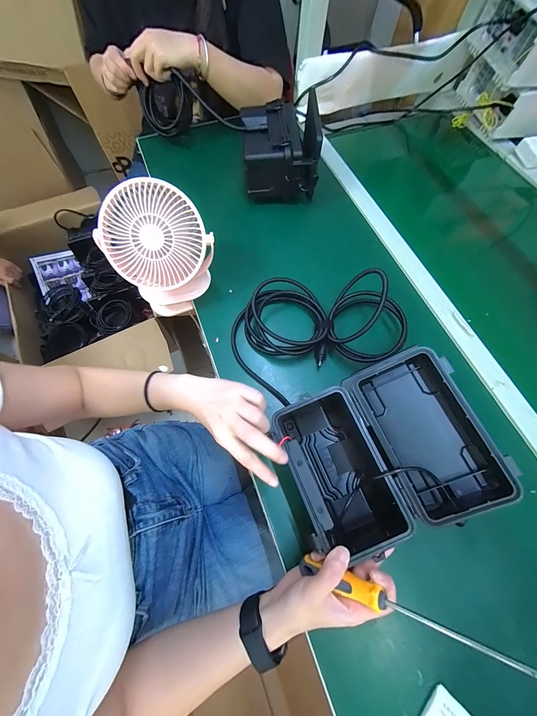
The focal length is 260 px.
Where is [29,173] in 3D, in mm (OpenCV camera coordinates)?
(-1097, -846, 1206)

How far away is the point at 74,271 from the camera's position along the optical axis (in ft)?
3.845

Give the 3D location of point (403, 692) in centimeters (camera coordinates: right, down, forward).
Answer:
(15.2, 37.5, 29.5)

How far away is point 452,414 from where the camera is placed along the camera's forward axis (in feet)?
1.027

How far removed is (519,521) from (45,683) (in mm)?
525

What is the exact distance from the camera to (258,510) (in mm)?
462

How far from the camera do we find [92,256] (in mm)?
1061

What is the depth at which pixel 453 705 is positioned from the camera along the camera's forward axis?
286mm

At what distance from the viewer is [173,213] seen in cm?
38.0

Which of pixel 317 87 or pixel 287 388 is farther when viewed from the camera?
pixel 317 87

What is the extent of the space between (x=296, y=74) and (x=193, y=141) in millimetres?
278

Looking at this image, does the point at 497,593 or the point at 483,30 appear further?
the point at 483,30

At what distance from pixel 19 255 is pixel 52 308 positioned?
44.7 cm

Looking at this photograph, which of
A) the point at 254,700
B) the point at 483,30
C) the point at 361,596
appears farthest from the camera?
the point at 254,700

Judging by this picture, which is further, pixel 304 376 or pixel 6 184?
pixel 6 184

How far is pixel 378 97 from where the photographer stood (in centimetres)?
70.7

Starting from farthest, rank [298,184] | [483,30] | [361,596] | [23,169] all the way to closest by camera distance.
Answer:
[23,169] → [483,30] → [298,184] → [361,596]

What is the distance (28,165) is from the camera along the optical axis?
117.1 cm

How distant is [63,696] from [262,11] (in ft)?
3.478

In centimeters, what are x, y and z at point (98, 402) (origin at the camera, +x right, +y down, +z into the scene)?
(-24.6, 6.5, 38.0)

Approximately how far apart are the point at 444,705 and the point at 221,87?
1033 mm

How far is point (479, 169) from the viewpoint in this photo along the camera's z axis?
2.336ft

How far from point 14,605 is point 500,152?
1123mm
